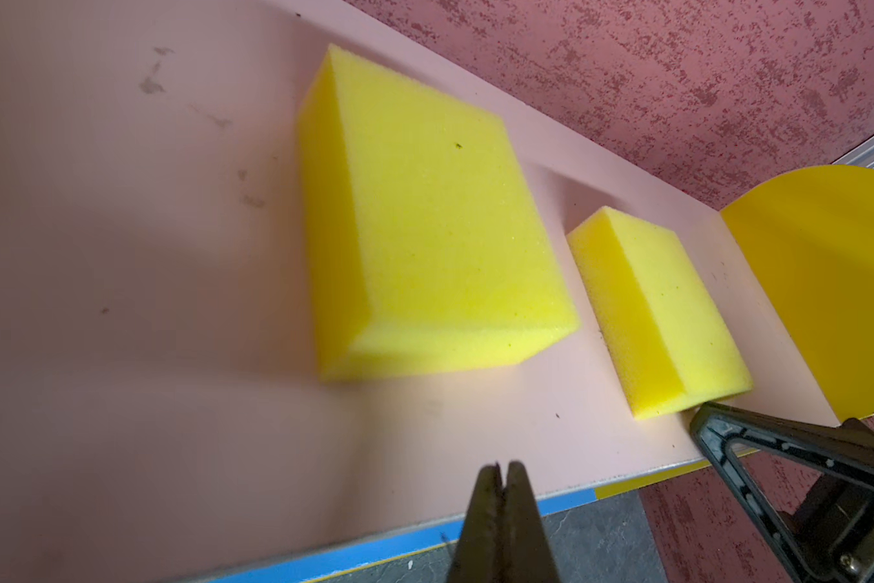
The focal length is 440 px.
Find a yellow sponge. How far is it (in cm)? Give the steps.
Pixel: (681, 367)
Endpoints: (618, 211), (695, 404)
Span in the image = √((695 - 618)² + (404 - 211)²) = 208 px
Actual span ≈ 8.6 cm
Depth = focal length × actual span / span in the image = 440 × 8.6 / 208 = 18.2 cm
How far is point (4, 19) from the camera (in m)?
0.102
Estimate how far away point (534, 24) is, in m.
0.343
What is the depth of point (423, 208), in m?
0.117
